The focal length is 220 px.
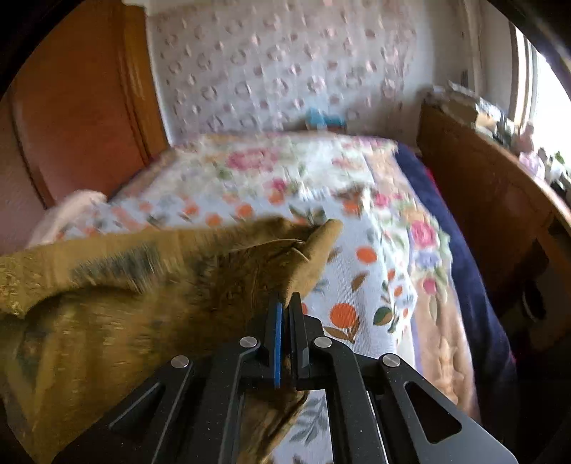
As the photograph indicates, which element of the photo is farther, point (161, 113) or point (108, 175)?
point (161, 113)

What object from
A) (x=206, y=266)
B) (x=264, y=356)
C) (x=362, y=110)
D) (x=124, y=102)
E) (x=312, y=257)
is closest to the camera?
(x=264, y=356)

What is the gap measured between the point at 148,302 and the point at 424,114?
213.6 centimetres

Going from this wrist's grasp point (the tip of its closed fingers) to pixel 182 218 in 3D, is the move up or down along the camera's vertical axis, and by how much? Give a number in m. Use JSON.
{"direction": "up", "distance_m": 0.116}

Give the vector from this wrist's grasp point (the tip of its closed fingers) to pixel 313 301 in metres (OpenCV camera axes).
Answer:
(0.020, 0.007, 0.031)

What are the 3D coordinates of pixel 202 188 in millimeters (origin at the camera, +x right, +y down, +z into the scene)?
(-325, -214, 799)

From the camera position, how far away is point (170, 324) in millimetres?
147

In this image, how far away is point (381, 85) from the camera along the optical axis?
52.14 inches

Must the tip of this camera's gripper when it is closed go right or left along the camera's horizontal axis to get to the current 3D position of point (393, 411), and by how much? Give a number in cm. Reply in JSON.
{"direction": "right", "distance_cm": 3.1}

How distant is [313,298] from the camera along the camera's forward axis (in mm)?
162

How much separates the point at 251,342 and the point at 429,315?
1.581 ft

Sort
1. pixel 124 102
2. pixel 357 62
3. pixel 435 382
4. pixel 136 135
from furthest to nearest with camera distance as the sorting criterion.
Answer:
pixel 357 62 → pixel 136 135 → pixel 124 102 → pixel 435 382

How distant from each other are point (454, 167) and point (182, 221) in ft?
5.241

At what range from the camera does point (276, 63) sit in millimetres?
1340

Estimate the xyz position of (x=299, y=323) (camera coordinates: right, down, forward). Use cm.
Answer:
(0.6, 3.3, 8.9)

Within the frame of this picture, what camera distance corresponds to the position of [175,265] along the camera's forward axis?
0.588 feet

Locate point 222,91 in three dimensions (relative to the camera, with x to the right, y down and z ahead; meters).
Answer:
(-0.553, -1.334, 1.540)

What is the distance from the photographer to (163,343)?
13.4 cm

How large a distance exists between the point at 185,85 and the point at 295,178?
1.681 metres

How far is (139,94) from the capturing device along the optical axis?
1274mm

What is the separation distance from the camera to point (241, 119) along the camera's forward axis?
67.93 inches

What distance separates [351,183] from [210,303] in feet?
2.440

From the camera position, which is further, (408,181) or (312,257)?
(408,181)

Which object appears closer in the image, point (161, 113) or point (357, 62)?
point (357, 62)

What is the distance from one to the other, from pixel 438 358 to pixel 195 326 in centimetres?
45.0

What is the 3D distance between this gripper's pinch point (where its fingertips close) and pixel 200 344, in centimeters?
7.0

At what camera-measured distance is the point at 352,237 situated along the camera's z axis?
0.671ft
